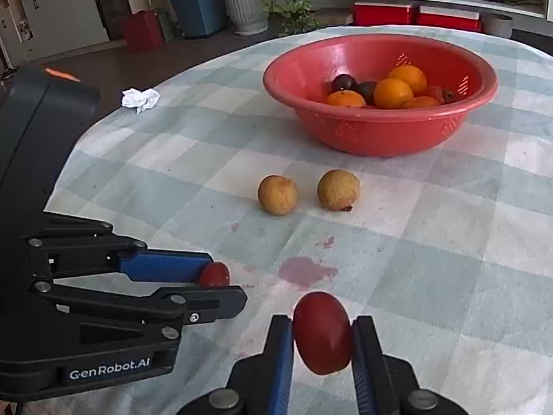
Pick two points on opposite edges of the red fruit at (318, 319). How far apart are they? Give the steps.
True size ≈ 2.7 cm
Opposite edges: (310, 292), (334, 371)
Size in the image = √((334 - 310)² + (371 - 292)²) = 83 px
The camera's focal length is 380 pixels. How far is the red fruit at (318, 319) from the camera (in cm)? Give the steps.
Depth = focal length × true size / size in the image = 380 × 2.7 / 83 = 12.4 cm
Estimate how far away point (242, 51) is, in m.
0.540
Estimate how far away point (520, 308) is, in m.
0.187
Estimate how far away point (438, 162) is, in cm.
28.3
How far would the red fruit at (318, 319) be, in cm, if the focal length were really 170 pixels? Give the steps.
Depth = focal length × true size / size in the image = 170 × 2.7 / 83 = 5.5 cm
